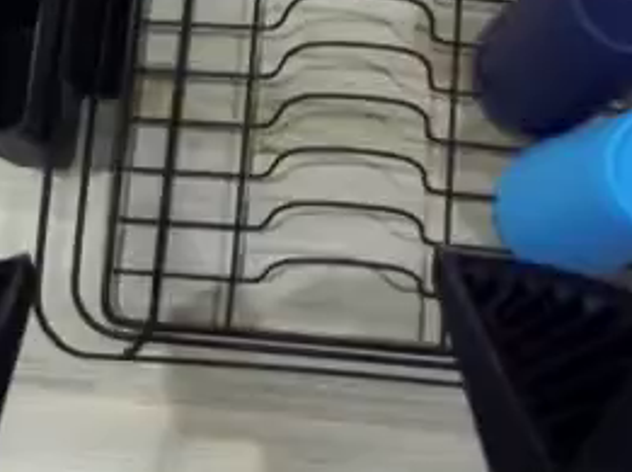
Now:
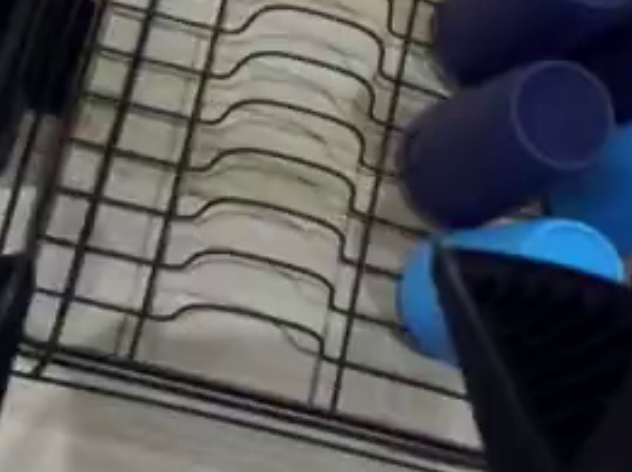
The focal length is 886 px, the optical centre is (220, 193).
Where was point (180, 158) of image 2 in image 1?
[245, 117]
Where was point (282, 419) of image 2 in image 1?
[389, 363]
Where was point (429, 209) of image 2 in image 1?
[512, 122]
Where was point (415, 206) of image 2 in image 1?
[497, 123]
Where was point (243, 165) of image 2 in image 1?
[309, 113]
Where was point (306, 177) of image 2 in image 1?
[376, 113]
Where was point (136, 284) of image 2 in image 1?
[223, 250]
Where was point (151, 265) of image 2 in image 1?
[233, 228]
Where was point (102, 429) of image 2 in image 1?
[213, 395]
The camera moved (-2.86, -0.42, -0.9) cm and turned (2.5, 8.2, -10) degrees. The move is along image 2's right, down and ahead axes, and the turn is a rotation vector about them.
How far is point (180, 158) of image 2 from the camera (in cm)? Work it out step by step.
Same point in image 1: (245, 117)
Lens distortion: small
Without the rotation = (245, 117) rotated by (-2.5, -8.2, 10) degrees = (128, 150)
Shift in x = 128 − 180 = -52 px
Pixels from centre = 128 − 220 = -92 px
Depth = (focal length × move right − pixels from centre × move ahead) / shift = (886 × (-2.86) − (-92) × (-0.9)) / (-52) = (-2533.96 − 82.8) / (-52) = -2616.76 / (-52) = 50.3 cm
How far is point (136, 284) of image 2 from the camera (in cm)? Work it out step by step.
Same point in image 1: (223, 250)
Lens distortion: small
Without the rotation = (223, 250) rotated by (-2.5, -8.2, 10) degrees = (82, 278)
Shift in x = 82 − 136 = -54 px
Pixels from centre = 82 − 220 = -138 px
Depth = (focal length × move right − pixels from centre × move ahead) / shift = (886 × (-2.86) − (-138) × (-0.9)) / (-54) = (-2533.96 − 124.2) / (-54) = -2658.16 / (-54) = 49.2 cm
